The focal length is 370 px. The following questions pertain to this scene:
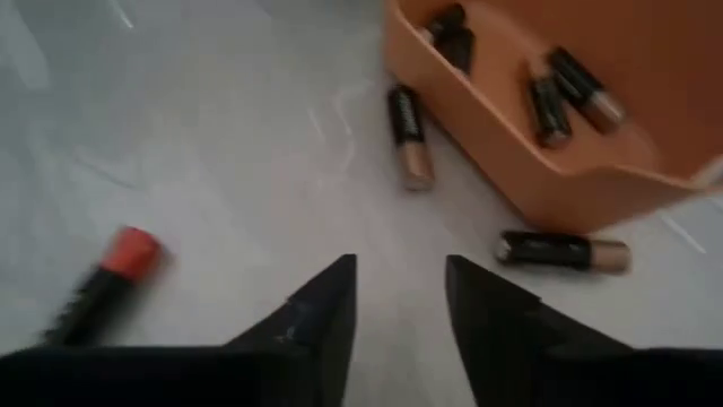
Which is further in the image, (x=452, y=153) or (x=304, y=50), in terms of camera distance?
(x=304, y=50)

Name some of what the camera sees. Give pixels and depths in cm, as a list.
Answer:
- red-tipped dark battery (102, 283): 11.8 cm

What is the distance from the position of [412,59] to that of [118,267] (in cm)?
13.3

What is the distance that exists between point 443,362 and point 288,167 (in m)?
0.098

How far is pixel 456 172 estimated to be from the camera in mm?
167

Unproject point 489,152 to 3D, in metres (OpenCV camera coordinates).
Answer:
(0.049, -0.021, 0.143)

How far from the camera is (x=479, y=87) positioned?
0.188 m

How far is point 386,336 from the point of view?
5.17 inches

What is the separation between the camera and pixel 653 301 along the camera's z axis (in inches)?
5.84

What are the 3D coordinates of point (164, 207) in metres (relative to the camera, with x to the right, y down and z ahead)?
(-0.078, 0.001, 0.145)

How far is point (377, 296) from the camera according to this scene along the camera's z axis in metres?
0.138

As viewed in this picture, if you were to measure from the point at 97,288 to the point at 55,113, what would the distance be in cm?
9.3

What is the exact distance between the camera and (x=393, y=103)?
0.547 ft

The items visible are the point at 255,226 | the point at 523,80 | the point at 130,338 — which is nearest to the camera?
the point at 130,338

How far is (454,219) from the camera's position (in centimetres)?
15.6

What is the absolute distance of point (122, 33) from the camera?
0.608ft

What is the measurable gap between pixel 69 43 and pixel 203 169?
0.336 ft

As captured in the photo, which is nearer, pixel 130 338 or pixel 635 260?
pixel 130 338
